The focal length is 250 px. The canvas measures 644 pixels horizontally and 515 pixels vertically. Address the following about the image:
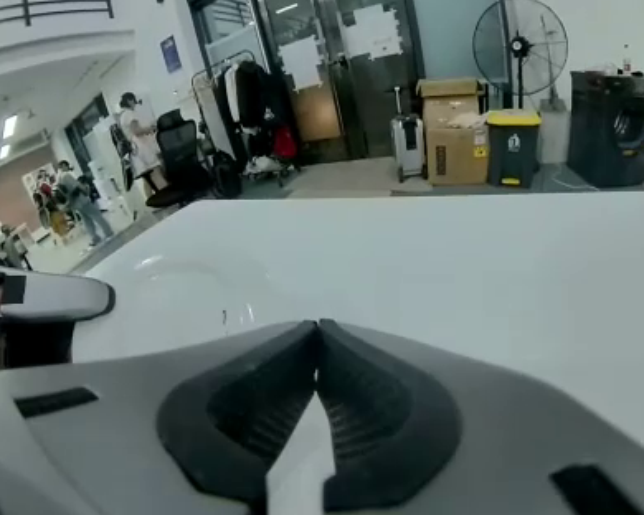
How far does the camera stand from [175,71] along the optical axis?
2.39m

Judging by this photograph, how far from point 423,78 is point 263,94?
168.7 cm

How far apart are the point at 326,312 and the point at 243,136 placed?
3.56 m

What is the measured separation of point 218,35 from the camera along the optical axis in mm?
2256

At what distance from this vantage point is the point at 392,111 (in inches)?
91.89

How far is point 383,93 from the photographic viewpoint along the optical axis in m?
2.23

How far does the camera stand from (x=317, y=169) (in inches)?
113.70

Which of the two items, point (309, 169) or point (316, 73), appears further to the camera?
point (309, 169)

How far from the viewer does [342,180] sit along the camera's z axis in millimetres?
2445

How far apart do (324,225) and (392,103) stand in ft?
8.42

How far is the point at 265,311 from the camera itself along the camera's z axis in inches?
11.15

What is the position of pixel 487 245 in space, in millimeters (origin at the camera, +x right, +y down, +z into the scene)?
(202, -8, 274)

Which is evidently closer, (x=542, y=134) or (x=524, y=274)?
(x=524, y=274)

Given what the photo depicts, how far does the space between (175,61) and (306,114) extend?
6.322 feet

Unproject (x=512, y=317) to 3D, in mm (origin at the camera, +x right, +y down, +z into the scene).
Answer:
(172, 62, 200)

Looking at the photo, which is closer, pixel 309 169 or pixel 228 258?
pixel 228 258

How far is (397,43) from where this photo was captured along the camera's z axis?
184.3cm

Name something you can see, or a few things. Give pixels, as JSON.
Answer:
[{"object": "clear plate", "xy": [172, 279]}]
